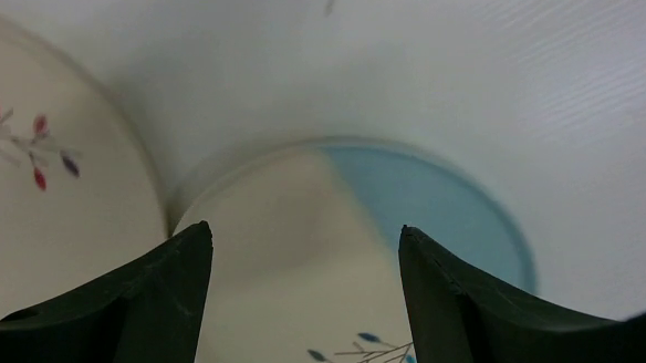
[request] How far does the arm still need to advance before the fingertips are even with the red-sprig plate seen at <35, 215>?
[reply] Around 5.7 cm
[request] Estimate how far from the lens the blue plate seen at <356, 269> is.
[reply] Around 23.9 cm
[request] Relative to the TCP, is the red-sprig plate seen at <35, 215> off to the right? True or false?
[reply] False
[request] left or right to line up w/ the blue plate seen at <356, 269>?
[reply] Right
